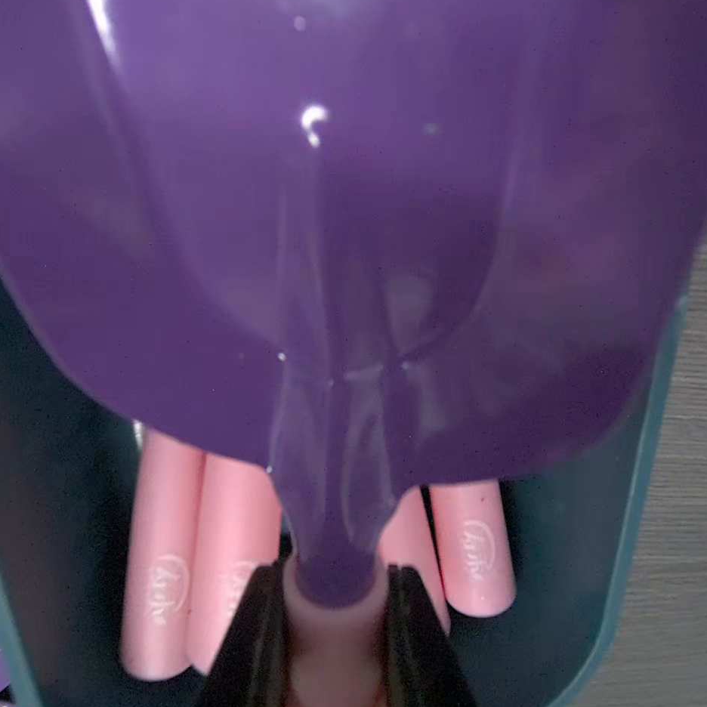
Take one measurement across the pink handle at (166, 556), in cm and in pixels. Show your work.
Actual size: about 1.9 cm
Edges: (128, 553), (191, 558)
Size in pixels = sqrt((191 - 128)^2 + (558 - 553)^2) = 63 px
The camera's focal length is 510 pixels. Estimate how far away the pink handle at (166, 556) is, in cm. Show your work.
Distance from the camera = focal length * actual size / size in pixels = 510 * 1.9 / 63 = 15.4 cm
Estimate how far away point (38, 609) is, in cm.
12.7
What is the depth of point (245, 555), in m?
0.14
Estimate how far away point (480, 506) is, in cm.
16.7
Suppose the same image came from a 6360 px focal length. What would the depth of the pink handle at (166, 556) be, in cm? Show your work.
Distance from the camera = focal length * actual size / size in pixels = 6360 * 1.9 / 63 = 191.8 cm
